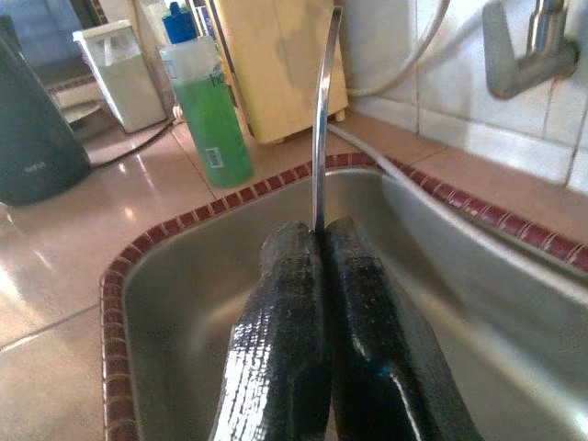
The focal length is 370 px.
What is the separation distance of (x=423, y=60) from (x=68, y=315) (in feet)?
1.484

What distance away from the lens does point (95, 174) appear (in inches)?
24.79

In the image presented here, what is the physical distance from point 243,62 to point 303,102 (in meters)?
0.098

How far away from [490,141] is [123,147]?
0.624m

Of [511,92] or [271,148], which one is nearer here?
[511,92]

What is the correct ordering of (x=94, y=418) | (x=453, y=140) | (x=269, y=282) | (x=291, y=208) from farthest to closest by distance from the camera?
(x=291, y=208) → (x=453, y=140) → (x=94, y=418) → (x=269, y=282)

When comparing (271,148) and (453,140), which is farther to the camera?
(271,148)

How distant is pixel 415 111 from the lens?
46.9 centimetres

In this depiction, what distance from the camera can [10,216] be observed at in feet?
1.847

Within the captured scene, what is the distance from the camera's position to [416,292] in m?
0.445

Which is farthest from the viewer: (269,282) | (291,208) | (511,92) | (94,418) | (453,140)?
(291,208)

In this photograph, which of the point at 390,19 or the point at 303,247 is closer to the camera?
the point at 303,247

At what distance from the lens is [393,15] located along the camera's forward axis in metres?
0.434

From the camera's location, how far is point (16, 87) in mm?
528

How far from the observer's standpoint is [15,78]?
0.528 metres

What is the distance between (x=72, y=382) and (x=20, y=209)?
1.399 feet

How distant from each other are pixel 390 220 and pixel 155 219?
285mm

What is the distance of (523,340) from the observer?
33.3cm

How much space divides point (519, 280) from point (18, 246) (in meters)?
0.564

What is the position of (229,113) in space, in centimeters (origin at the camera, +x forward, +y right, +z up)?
(43.5, -7.7, 12.2)

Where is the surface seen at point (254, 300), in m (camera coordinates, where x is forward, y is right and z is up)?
(0.068, -0.007, -0.015)

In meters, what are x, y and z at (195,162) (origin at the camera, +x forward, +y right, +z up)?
(0.570, -0.153, 0.084)

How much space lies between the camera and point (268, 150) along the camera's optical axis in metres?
0.528
